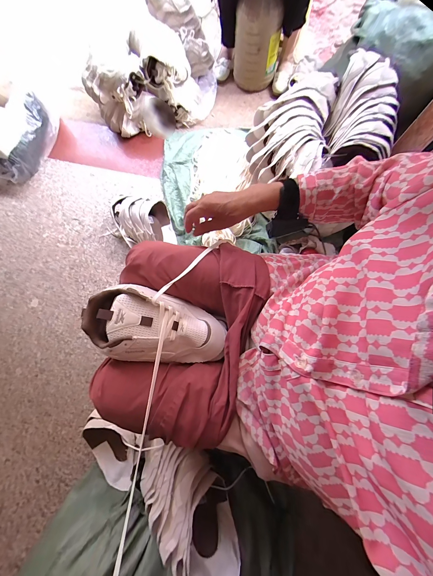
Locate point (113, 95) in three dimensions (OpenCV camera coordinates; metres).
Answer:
(-0.411, -0.766, 0.902)

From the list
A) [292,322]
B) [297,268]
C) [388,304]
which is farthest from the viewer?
[297,268]

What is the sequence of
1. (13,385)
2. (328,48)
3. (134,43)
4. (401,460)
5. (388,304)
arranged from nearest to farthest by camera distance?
(401,460)
(388,304)
(13,385)
(134,43)
(328,48)

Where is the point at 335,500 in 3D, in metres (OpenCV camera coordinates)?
(0.124, 0.223, 0.237)

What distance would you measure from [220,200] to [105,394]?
37.0 cm

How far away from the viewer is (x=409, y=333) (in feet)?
0.622

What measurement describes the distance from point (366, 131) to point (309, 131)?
0.158 metres

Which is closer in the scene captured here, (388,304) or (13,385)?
(388,304)

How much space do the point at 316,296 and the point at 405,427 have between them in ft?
0.492

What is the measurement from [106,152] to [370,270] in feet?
4.013

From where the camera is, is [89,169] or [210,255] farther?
[89,169]

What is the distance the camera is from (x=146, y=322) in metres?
0.373

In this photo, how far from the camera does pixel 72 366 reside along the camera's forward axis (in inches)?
32.34

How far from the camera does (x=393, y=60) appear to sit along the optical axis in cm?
65.9

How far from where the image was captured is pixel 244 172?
2.991 feet

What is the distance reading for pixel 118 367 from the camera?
1.245 feet

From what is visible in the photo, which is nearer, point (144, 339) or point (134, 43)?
point (144, 339)

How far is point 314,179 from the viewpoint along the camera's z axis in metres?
0.372

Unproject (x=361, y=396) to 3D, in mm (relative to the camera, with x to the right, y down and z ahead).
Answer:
(141, 106, 222)

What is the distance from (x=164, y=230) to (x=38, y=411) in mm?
788

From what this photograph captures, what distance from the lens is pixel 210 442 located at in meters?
0.359

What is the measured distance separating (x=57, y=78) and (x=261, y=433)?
6.269 ft

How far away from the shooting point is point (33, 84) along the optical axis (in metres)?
1.323
